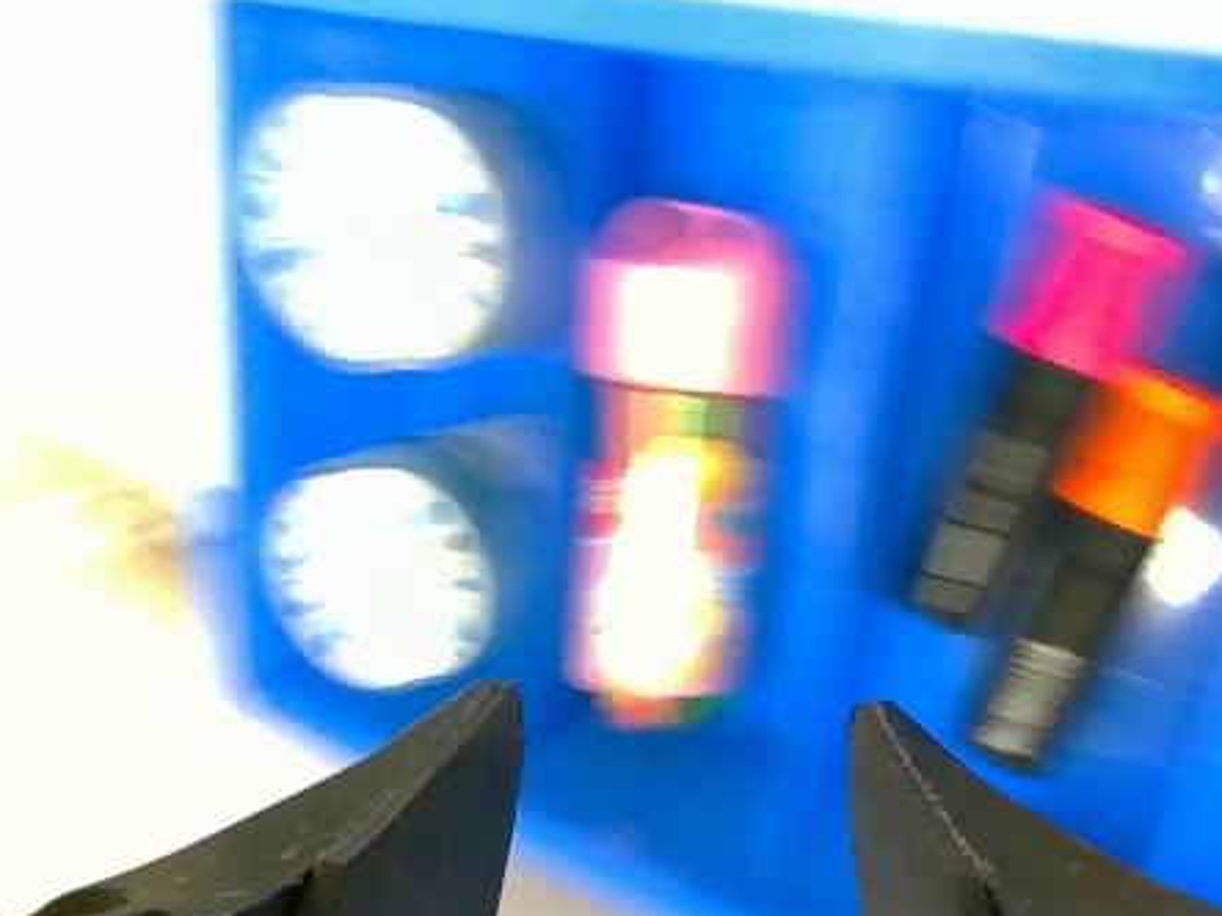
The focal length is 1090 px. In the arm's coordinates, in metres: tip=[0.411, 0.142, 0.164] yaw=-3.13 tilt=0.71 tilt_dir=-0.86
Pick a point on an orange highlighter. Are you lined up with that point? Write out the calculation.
Orange highlighter: at (1154, 445)
Where the gripper would land, going straight down: (967, 501)
Gap right in the picture ≈ 0.040 m
Gap up in the picture ≈ 0.018 m
Picture right, in the arm's axes = (cos(yaw), sin(yaw)) = (cos(-3.13), sin(-3.13)) = (-1.000, -0.012)
Picture up, in the arm's axes = (-sin(yaw), cos(yaw)) = (0.012, -1.000)
Move = gap right × picture right + gap up × picture up = 0.040 × (-1.000, -0.012) + 0.018 × (0.012, -1.000) = (-0.040, -0.018) m
New position = tip + move = (0.411, 0.142) + (-0.040, -0.018) = (0.371, 0.124) m
Length of the move = √((-0.040)² + (-0.018)²) = 0.044 m
Lined up (within 0.02 m)? 0.044 ≥ 0.02, so no
